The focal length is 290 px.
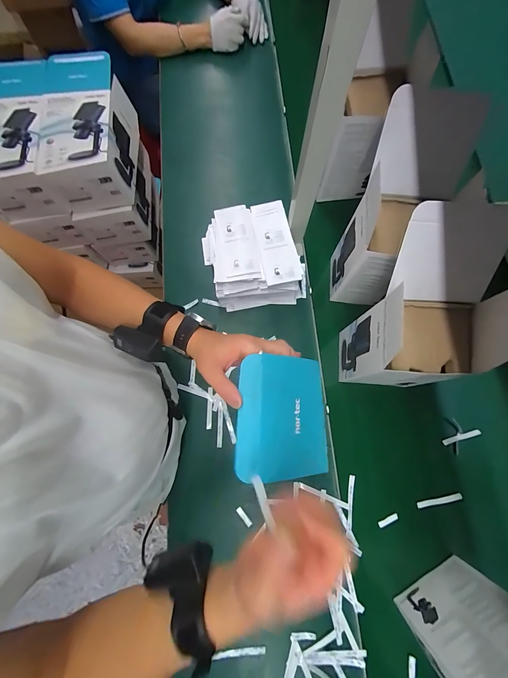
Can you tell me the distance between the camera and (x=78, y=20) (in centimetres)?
113.3

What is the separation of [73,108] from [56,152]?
128 mm

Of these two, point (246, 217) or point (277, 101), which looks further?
point (277, 101)

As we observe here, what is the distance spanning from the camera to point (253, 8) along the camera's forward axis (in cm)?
85.3

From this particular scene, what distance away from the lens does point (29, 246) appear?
35.0cm

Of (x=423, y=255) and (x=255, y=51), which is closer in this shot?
(x=423, y=255)

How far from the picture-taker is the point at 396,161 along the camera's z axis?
46.8 cm

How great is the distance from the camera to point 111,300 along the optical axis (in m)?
0.408

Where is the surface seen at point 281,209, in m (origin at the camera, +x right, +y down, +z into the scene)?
(0.064, -0.298, 0.666)

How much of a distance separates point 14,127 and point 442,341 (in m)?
0.951

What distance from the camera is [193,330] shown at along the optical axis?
0.393 m

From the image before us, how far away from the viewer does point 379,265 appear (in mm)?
505

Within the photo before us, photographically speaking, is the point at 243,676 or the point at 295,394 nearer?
the point at 295,394

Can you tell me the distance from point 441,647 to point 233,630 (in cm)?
41.2

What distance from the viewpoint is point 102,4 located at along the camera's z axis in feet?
2.590

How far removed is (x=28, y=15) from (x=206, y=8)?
83.0cm

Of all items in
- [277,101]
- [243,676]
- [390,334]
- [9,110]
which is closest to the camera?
[390,334]

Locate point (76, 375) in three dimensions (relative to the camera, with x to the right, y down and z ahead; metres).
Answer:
(-0.180, 0.037, 0.293)

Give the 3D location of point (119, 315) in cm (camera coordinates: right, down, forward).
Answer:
(-19.3, -3.4, 41.5)

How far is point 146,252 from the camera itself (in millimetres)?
857

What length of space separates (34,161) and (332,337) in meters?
0.778

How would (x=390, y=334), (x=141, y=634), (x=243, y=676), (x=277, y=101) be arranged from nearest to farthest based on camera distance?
1. (x=141, y=634)
2. (x=390, y=334)
3. (x=243, y=676)
4. (x=277, y=101)

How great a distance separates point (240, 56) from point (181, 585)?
125.9 centimetres
